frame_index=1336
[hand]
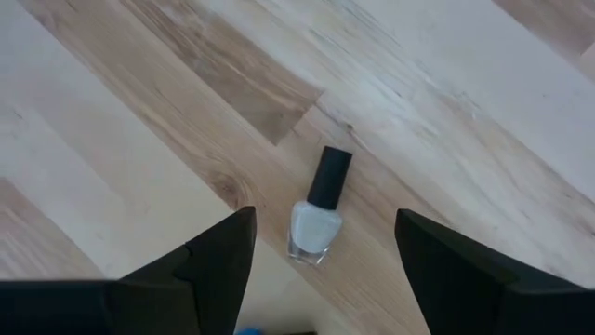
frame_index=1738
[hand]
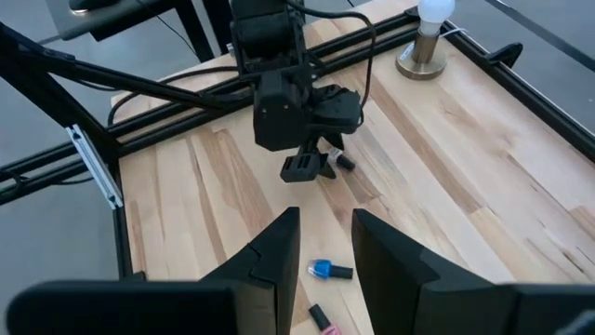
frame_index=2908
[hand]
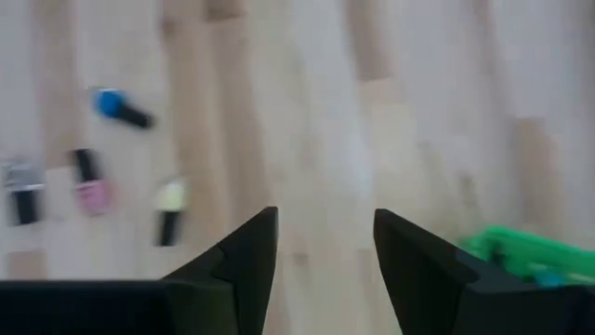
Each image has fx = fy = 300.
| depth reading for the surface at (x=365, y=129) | 27 cm |
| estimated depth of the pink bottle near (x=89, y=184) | 28 cm |
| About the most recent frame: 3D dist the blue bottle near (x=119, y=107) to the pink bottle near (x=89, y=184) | 8 cm |
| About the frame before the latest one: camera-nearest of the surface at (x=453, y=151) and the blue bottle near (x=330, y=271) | The blue bottle near (x=330, y=271) |
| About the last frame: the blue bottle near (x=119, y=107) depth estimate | 28 cm |
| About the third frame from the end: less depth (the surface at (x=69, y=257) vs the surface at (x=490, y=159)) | The surface at (x=490, y=159) |
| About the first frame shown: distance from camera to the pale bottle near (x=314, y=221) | 15 cm |
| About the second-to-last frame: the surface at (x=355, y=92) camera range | 42 cm |
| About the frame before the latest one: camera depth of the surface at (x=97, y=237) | 151 cm |
